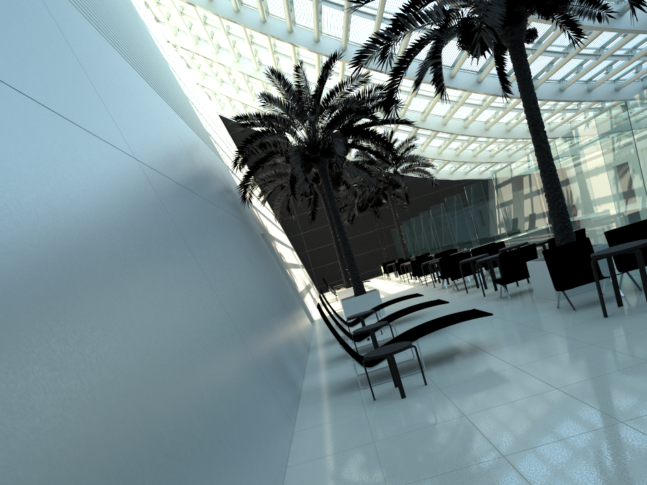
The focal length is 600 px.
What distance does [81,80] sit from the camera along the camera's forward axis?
6.08 metres

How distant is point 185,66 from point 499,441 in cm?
3064

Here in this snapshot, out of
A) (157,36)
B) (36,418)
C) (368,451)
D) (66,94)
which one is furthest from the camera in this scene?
(157,36)

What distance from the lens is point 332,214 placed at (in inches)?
625

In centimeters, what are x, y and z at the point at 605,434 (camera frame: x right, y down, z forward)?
(184, 124, 374)

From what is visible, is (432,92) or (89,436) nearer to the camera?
(89,436)

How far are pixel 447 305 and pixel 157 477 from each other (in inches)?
435

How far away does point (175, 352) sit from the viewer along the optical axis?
394 centimetres

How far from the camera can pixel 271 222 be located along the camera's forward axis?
2883 centimetres

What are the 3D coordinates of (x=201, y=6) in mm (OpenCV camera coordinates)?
(-4133, -7865, 22059)

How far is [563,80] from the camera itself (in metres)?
22.0

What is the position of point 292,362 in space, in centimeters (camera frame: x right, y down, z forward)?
(-48, 184, 909)

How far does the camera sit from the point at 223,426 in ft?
13.1

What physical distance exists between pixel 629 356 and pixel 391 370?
2.51 m

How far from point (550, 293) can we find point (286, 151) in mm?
13362

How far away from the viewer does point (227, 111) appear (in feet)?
132

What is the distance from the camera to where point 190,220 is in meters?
7.52

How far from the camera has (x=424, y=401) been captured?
5849mm

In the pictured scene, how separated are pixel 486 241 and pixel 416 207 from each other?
74.4ft

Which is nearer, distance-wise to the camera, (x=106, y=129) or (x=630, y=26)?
(x=106, y=129)

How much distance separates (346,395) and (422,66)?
23.5 feet

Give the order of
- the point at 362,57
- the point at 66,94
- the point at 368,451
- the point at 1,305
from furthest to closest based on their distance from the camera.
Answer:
the point at 362,57 > the point at 66,94 > the point at 368,451 > the point at 1,305

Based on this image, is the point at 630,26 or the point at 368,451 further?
the point at 630,26
